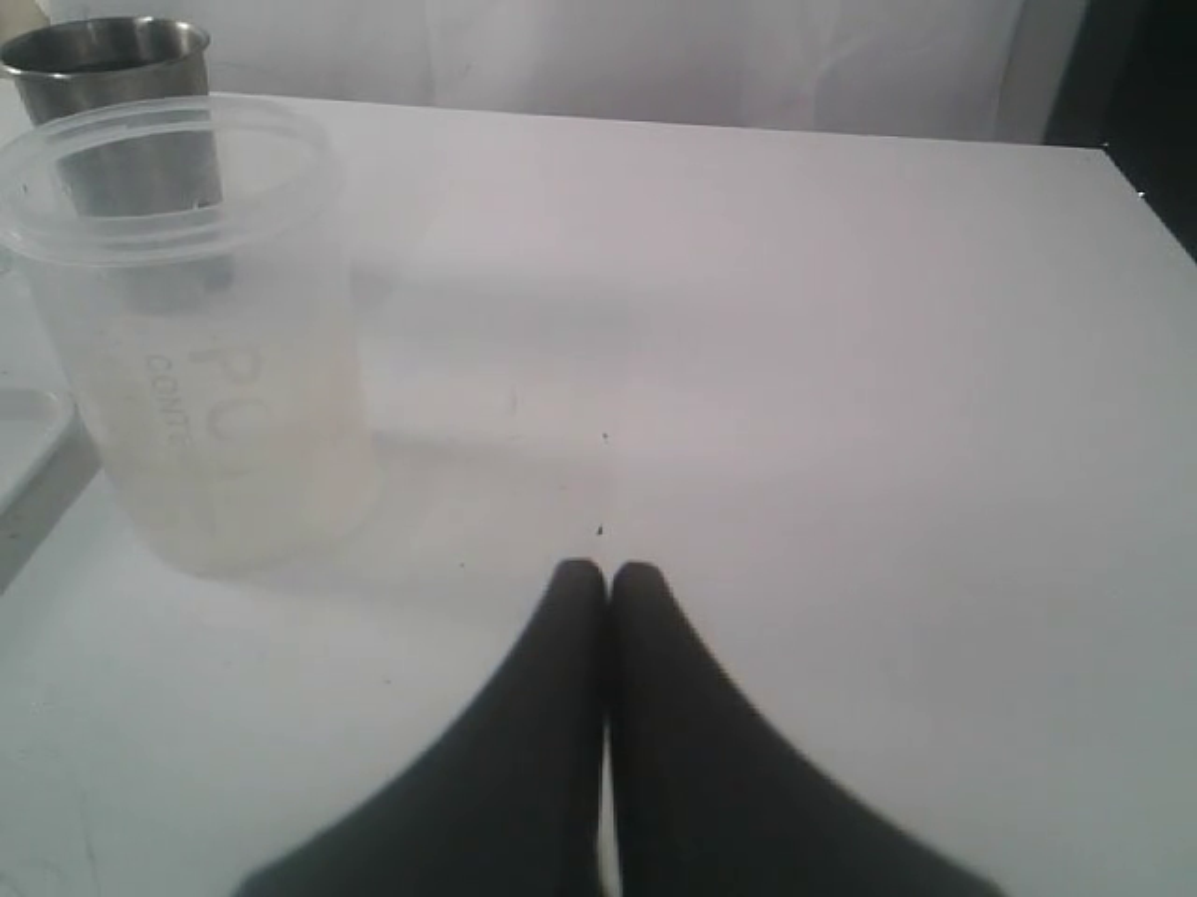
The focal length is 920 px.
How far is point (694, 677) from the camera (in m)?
0.088
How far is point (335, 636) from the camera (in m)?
0.303
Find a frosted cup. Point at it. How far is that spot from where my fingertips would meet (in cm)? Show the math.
Where the fingertips would meet: pixel (608, 667), depth ≈ 12.0 cm
Frosted cup: pixel (208, 357), depth ≈ 26.4 cm
Ahead = object depth - fingertip depth = 26.4 - 12.0 = 14.4 cm
Right of the fingertips ≈ -11.2 cm
Down from the fingertips ≈ -4.8 cm
Total distance = √(ahead² + right² + down²) = √(14.4² + (-11.2)² + (-4.8)²) = 18.9 cm
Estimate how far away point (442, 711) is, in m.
0.281
